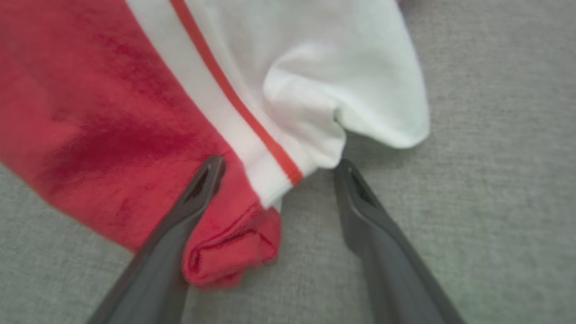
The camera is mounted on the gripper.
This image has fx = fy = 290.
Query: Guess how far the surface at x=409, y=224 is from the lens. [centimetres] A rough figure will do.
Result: 8 cm
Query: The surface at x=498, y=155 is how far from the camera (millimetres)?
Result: 90 mm
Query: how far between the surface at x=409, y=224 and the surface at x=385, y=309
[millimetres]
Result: 27 mm
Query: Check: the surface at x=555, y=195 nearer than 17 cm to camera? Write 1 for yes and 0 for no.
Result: 1
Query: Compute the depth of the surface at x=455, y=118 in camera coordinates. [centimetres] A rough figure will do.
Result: 10 cm
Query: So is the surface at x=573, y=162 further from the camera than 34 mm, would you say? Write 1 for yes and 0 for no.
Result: 1
